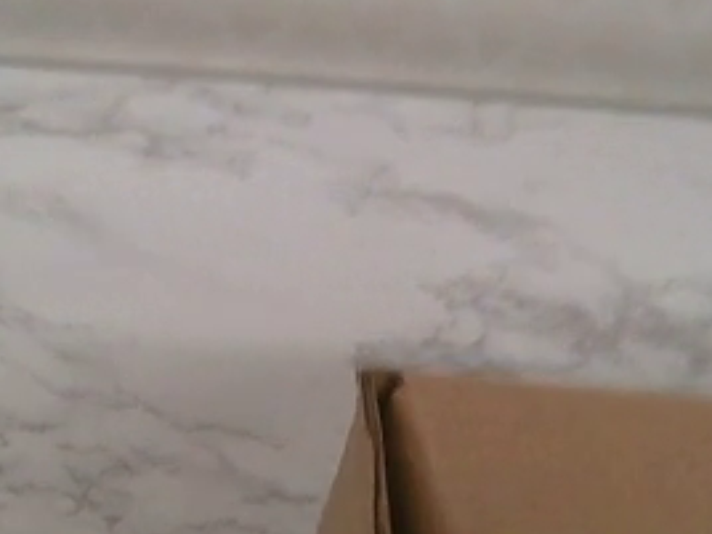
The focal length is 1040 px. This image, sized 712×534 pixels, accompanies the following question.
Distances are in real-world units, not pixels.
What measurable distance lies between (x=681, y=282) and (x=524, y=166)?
0.298 feet

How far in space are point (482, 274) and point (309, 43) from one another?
0.539 feet

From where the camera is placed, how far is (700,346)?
0.438 meters

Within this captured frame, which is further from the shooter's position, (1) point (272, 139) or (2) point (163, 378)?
(1) point (272, 139)

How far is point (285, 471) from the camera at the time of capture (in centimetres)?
34.1

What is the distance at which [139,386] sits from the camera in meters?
0.351

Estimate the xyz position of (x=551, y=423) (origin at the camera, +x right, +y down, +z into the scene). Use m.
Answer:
(0.034, 0.027, 0.181)

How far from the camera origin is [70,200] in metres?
0.409

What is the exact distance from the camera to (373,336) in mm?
396

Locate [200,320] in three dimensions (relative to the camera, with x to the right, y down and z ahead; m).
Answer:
(-0.057, 0.020, 0.380)

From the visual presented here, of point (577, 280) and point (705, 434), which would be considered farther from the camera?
point (577, 280)

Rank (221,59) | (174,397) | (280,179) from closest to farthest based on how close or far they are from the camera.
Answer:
(174,397)
(280,179)
(221,59)

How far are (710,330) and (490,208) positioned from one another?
108 millimetres

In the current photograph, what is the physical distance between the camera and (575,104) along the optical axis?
1.870 ft

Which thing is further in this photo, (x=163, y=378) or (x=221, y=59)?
(x=221, y=59)

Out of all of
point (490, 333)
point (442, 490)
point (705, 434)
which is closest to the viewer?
point (442, 490)

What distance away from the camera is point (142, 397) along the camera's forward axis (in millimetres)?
348

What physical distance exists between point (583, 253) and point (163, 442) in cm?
21.5

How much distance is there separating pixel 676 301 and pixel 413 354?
133 mm

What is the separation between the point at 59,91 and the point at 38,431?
0.183 meters

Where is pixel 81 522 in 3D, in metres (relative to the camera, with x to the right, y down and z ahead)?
(-0.084, 0.078, 0.309)

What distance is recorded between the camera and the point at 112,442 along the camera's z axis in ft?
1.090

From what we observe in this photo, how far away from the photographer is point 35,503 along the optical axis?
30.9 cm
